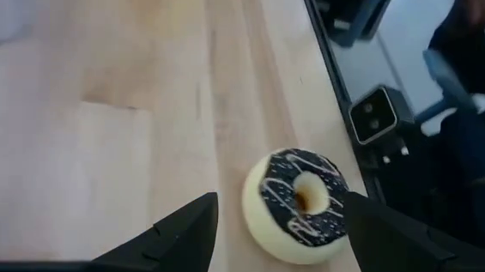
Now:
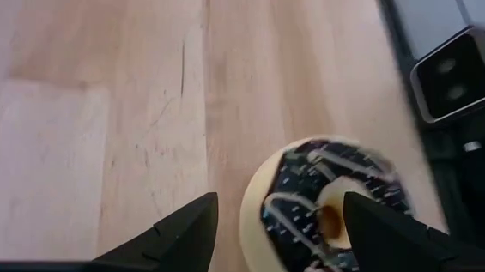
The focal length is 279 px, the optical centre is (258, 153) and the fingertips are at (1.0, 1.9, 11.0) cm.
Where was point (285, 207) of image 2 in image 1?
[274, 186]
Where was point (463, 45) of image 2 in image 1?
[377, 95]
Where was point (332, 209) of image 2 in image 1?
[300, 195]
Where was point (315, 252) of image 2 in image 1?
[293, 212]
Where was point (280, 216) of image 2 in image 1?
[272, 191]
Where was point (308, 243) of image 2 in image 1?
[289, 207]
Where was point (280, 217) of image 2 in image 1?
[272, 192]
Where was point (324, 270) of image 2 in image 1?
[300, 223]
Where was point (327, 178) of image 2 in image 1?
[299, 171]
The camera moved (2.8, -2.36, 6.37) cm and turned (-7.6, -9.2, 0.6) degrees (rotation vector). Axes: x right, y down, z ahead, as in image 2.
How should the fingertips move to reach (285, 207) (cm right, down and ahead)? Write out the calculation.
Same point in image 1: (274, 186)
Lens distortion: small
Corrected for the turn = (274, 186) rotated by (7.6, 9.2, -0.6) degrees = (320, 149)
Disparity in y = 149 - 207 = -58 px
Pixels from centre = 149 - 153 = -4 px
Depth = (focal length * move down - pixels from centre * move ahead) / disparity = (279 * (-2.36) - (-4) * 6.37) / (-58) = (-658.44 - (-25.48)) / (-58) = -632.96 / (-58) = 10.9 cm
Right of the camera = (x - centre x) * depth / focal length = (285 - 258) * 10.9 / 279 = 1.1 cm
Down from the camera = (y - centre y) * depth / focal length = (207 - 153) * 10.9 / 279 = 2.1 cm
Offset = (right, down, depth) - fingertips = (1.1, 2.1, 10.9) - (1.0, 1.9, 11.0) = (0.1, 0.2, -0.1) cm
Between the fingers? yes
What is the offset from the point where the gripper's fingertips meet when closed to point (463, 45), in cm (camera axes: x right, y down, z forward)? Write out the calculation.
Same point in image 1: (377, 95)
Lens distortion: small
Corrected for the turn = (377, 95) rotated by (7.6, 9.2, -0.6) degrees = (440, 46)
Disparity in x = 440 - 463 = -23 px
Pixels from centre = 440 - 258 = 182 px
Depth = (focal length * move right - pixels from centre * move ahead) / disparity = (279 * 2.8 - 182 * 6.37) / (-23) = (781.2 - 1159.34) / (-23) = -378.14 / (-23) = 16.4 cm
Right of the camera: about 12.2 cm
Down from the camera: about -6.5 cm
Offset = (right, down, depth) - fingertips = (12.2, -6.5, 16.4) - (1.0, 1.9, 11.0) = (11.2, -8.4, 5.4) cm
Between the fingers? no
